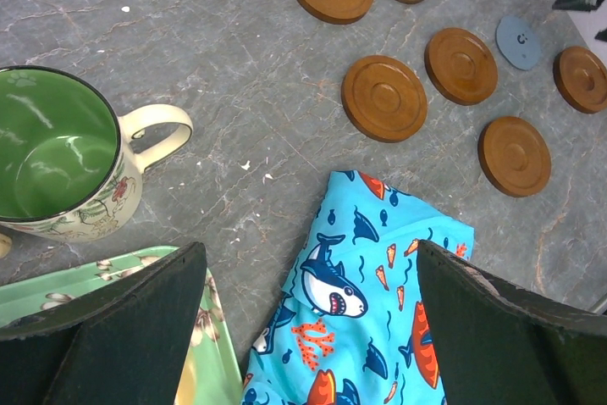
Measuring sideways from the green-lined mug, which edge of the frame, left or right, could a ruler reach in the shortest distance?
Left
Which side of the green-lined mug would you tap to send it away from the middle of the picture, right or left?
Right
